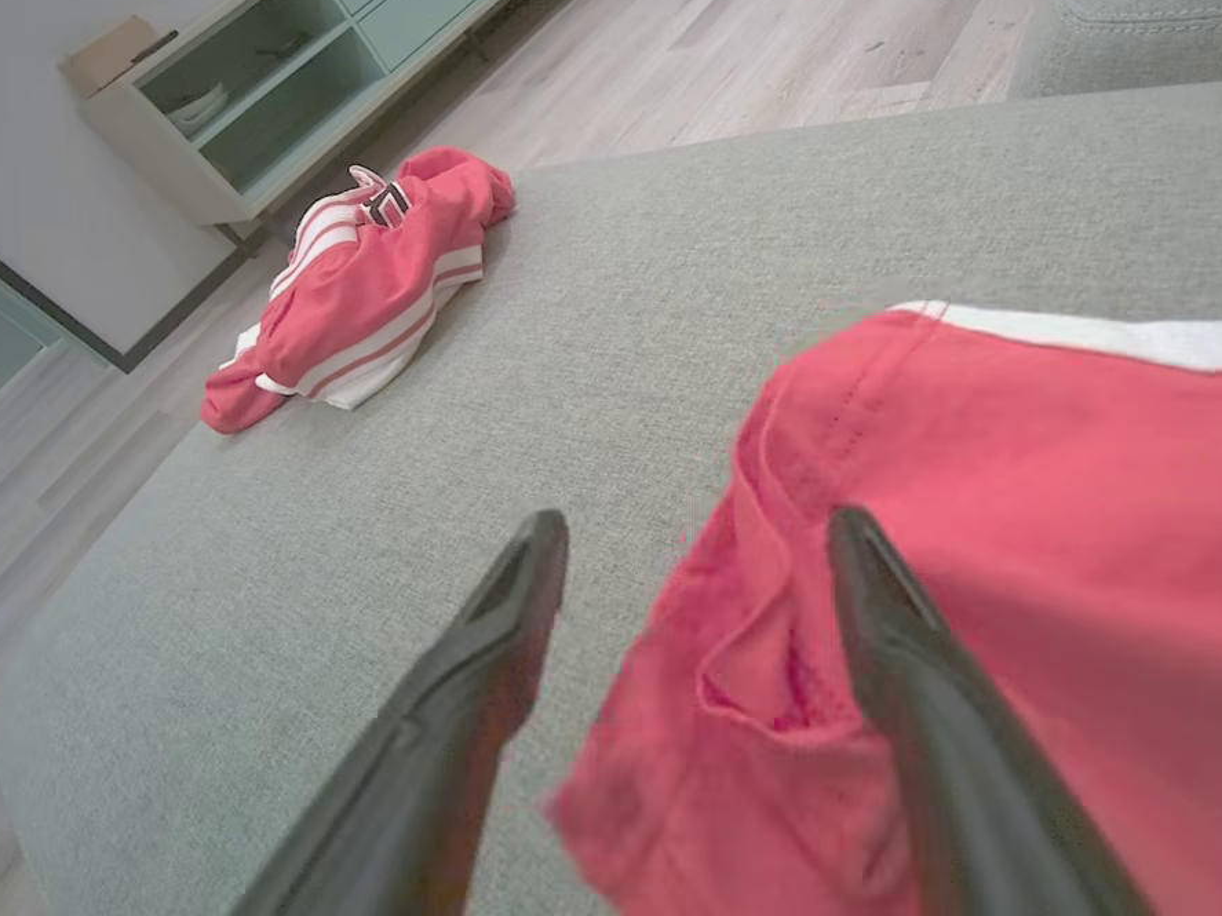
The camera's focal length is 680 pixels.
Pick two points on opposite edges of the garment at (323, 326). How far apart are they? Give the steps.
Actual span: about 21.4 cm
Endpoints: (231, 433), (470, 156)
Span in the image = sqrt((470 - 231)^2 + (433 - 156)^2) = 366 px
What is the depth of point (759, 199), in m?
0.301
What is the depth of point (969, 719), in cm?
7.0
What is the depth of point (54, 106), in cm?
155.2
